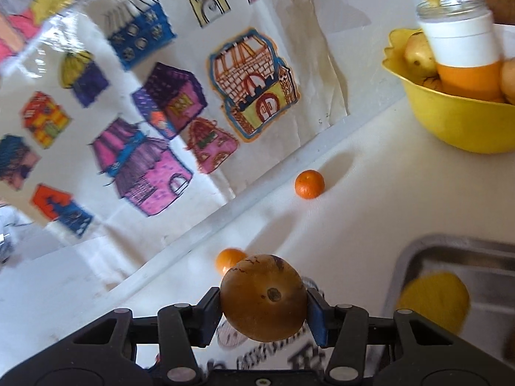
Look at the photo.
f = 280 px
Which side of the frame should the arm head for if it wants to avoid the yellow bowl @ (473,126): right or left?
left
For someone facing the camera, would it be right to tell them the larger brown fruit @ (263,291) is on their left compared to the tan round fruit @ (419,57)?
no
To have a horizontal scan of the image reach the tan round fruit @ (419,57) only after the larger brown fruit @ (263,291), should it begin at the right or left edge?
left
Scanning this photo from top to bottom, which of the larger brown fruit @ (263,291) or the tan round fruit @ (419,57) do you reach last?
the larger brown fruit
